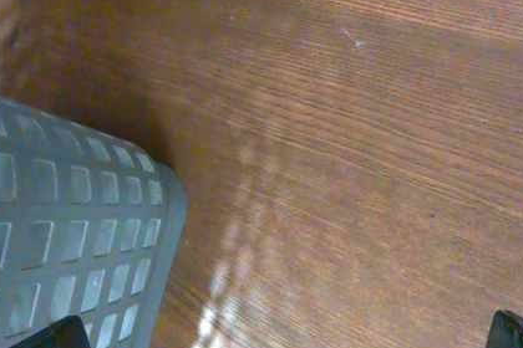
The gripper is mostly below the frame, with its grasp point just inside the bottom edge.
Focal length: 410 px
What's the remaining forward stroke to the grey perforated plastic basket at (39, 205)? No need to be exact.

About 10 cm

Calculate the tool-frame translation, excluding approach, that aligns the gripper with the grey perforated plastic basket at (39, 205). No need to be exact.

12 cm left, 2 cm down

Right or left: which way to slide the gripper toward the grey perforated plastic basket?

Left

